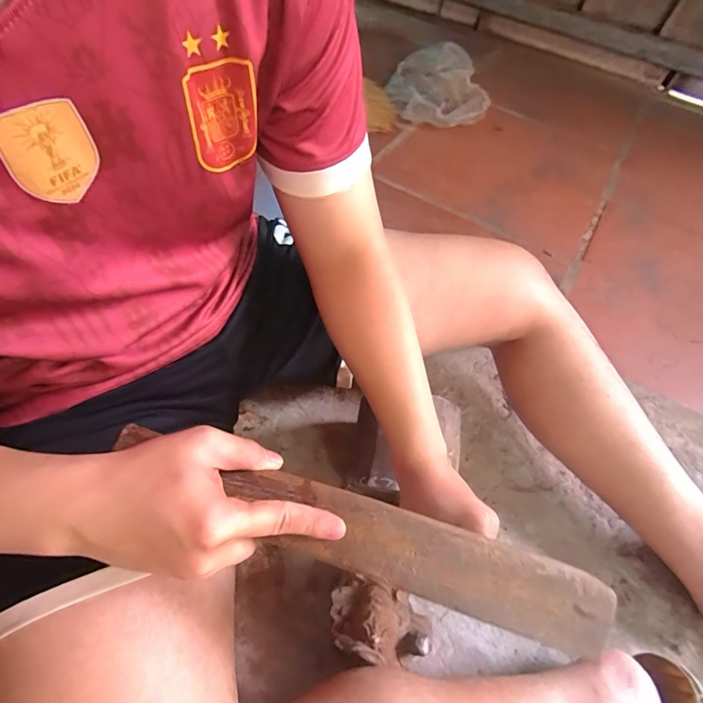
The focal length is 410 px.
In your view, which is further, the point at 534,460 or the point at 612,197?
the point at 612,197

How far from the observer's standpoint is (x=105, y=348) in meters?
0.318

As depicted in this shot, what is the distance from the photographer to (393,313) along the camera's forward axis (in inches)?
15.39

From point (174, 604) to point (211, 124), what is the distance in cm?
34.7

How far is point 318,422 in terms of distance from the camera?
0.599 metres

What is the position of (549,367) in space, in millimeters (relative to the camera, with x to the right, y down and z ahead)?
(244, 20, 501)

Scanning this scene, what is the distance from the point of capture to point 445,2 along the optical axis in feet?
4.182

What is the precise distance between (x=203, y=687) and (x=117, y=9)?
0.414 m

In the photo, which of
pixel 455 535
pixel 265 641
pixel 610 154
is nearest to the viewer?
pixel 455 535

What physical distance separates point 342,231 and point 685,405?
0.660 m

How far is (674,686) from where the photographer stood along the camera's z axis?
1.295ft

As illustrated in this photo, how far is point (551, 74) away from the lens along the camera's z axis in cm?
124.0

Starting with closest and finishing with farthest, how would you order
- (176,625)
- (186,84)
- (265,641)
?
(186,84), (176,625), (265,641)

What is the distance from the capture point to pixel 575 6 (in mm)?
1137

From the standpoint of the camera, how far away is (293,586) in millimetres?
476

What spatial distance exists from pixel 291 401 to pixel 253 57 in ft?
1.481

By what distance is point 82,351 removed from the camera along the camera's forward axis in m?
0.309

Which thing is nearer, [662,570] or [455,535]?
[455,535]

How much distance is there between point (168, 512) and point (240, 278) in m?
0.252

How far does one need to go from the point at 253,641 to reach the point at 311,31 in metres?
0.555

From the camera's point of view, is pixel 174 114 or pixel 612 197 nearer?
pixel 174 114

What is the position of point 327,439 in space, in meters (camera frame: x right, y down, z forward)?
(-0.035, 0.128, 0.589)

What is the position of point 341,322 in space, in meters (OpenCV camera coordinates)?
(-0.010, -0.029, 0.401)
